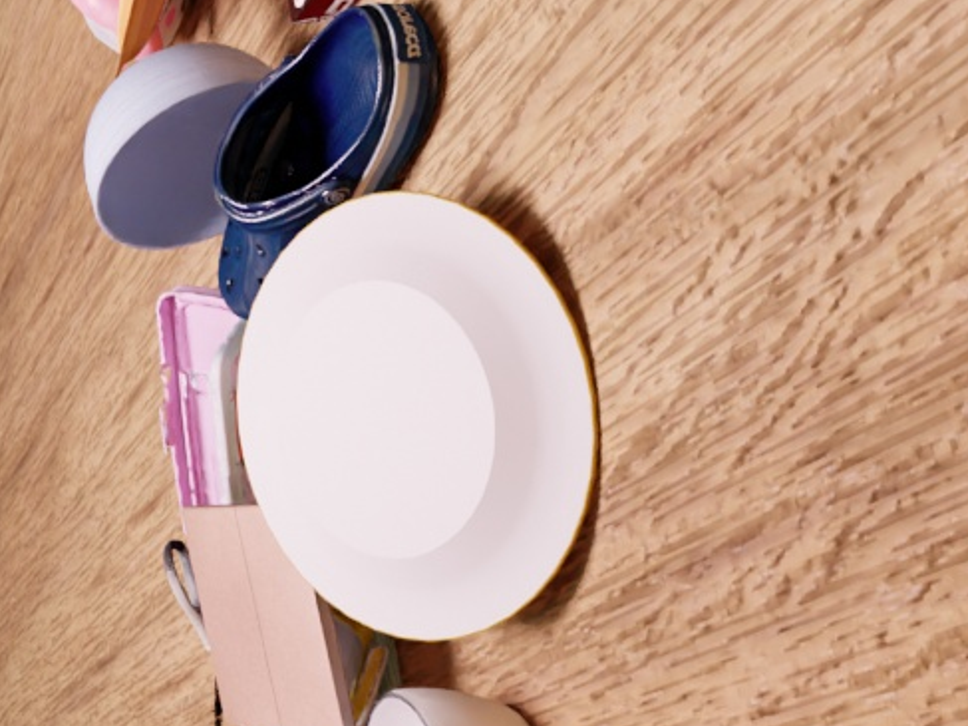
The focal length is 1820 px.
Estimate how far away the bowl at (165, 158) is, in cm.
115.2
